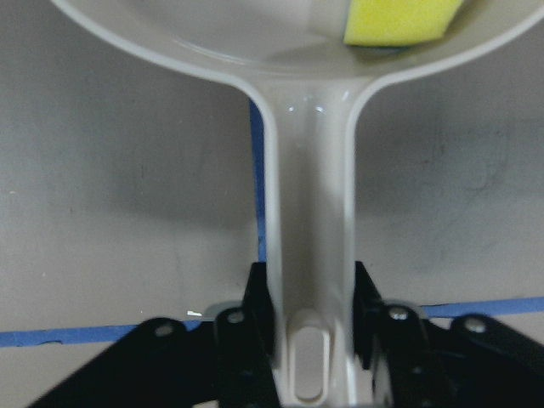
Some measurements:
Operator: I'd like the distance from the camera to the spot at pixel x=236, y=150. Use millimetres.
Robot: 207 millimetres.
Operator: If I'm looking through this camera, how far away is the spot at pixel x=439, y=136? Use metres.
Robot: 0.210 metres.
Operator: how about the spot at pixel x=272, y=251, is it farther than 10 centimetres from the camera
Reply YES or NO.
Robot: YES.
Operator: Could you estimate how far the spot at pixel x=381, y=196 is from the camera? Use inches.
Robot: 8.4 inches.
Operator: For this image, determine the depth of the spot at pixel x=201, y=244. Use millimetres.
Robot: 214 millimetres.
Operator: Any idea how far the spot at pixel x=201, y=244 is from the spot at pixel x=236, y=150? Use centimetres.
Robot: 5.5 centimetres.
